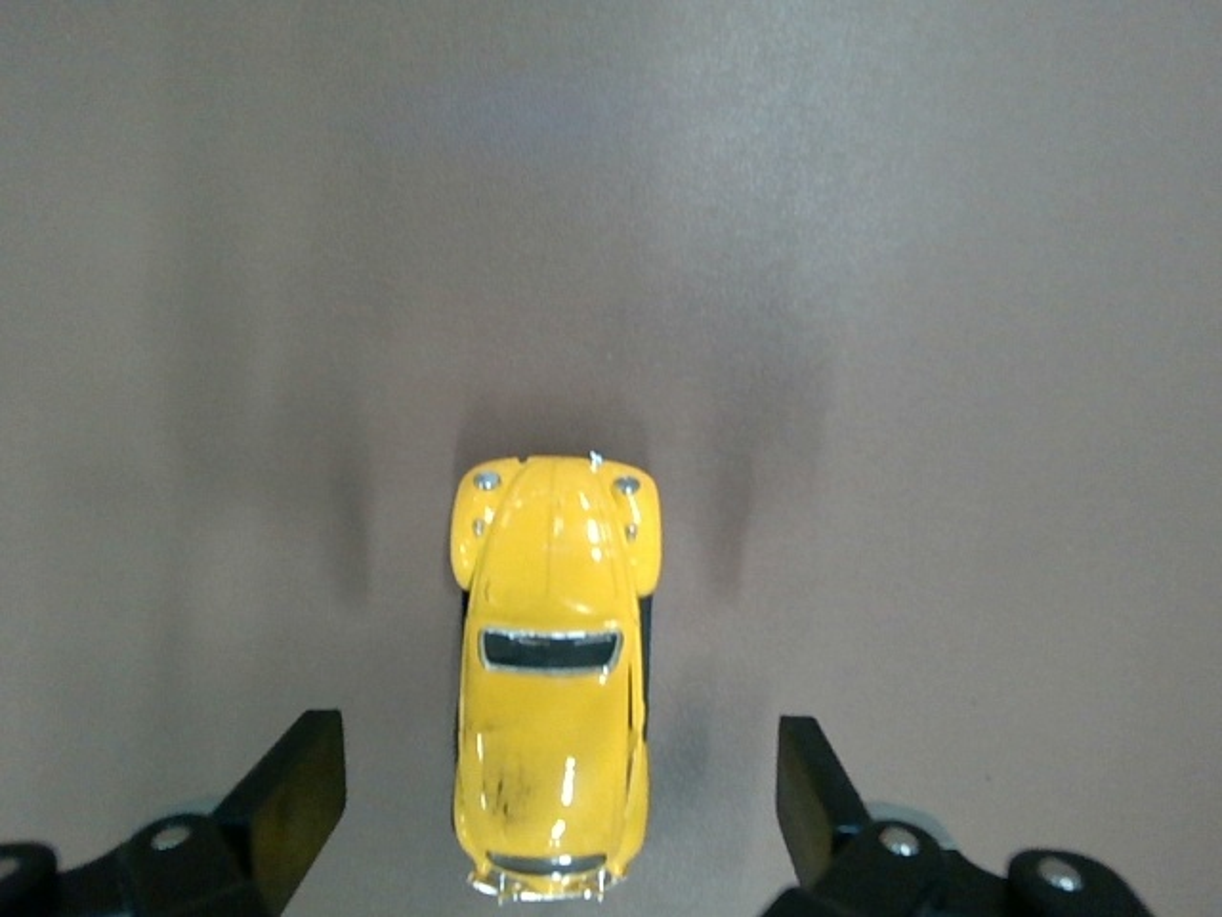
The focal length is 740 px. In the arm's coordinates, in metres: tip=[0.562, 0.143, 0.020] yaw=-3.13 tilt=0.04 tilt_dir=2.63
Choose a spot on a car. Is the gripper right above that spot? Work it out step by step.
Car: pixel (552, 669)
Where the gripper would land: (567, 730)
Offset right in the image ~ -0.002 m
Offset up in the image ~ 0.021 m
Image right, in the arm's axes = (cos(yaw), sin(yaw)) = (cos(-3.13), sin(-3.13)) = (-1.000, -0.012)
Image up, in the arm's axes = (-sin(yaw), cos(yaw)) = (0.012, -1.000)
Move = offset right * image right + offset up * image up = -0.002 * (-1.000, -0.012) + 0.021 * (0.012, -1.000) = (0.002, -0.021) m
Target = tip + move = (0.562, 0.143) + (0.002, -0.021) = (0.564, 0.122) m
Length of the move = sqrt(0.002**2 + (-0.021)**2) = 0.021 m
Lined up (within 0.02 m)? 0.021 >= 0.02, so no
